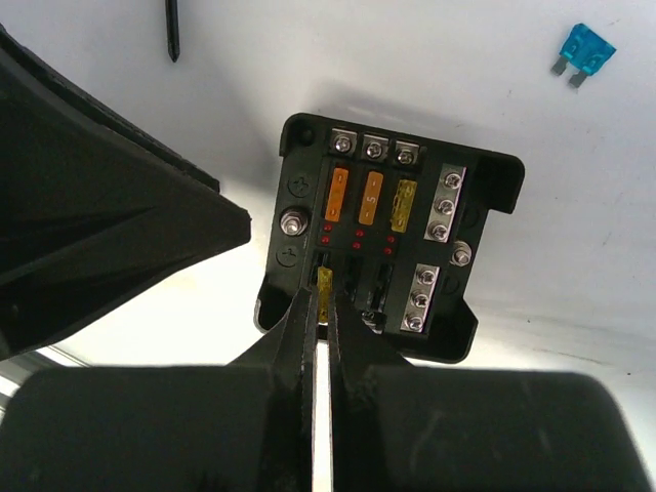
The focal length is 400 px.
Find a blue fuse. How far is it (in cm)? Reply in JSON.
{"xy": [584, 50], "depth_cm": 15.8}
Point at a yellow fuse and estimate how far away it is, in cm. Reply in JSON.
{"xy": [404, 197], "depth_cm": 14.4}
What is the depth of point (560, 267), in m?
0.187
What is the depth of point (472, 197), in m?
0.159
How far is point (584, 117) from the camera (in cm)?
16.8
